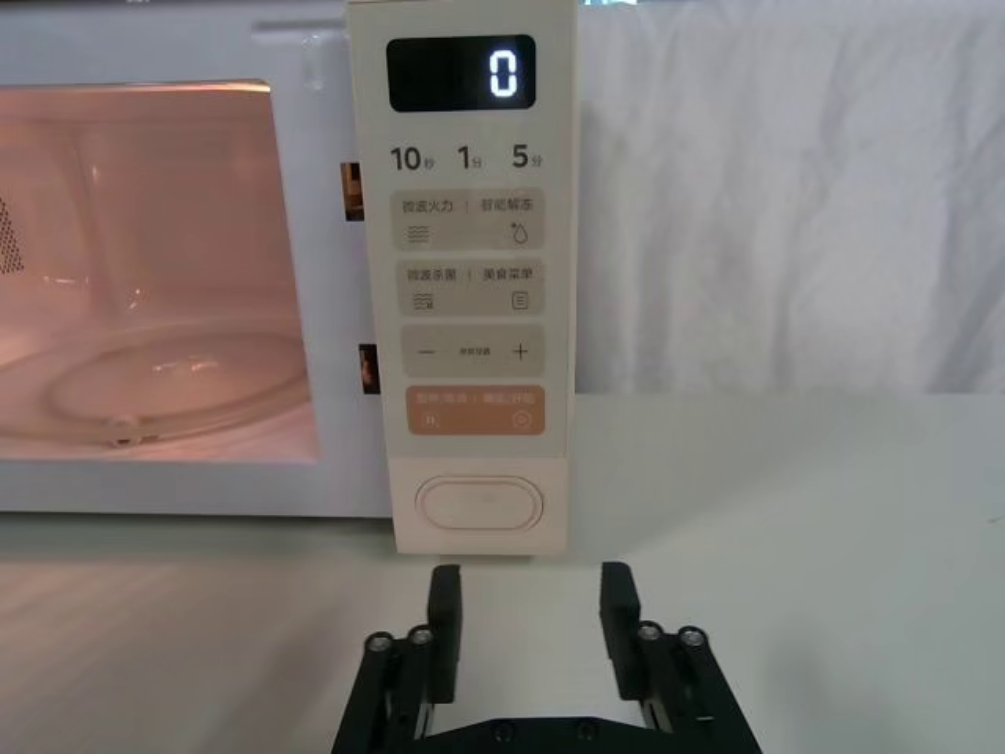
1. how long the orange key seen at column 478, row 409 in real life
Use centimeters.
5.8 centimeters
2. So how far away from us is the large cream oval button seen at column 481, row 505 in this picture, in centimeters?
28.1 centimeters
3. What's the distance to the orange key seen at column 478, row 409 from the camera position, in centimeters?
26.4 centimeters
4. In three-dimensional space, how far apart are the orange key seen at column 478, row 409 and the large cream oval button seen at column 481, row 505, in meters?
0.048 meters
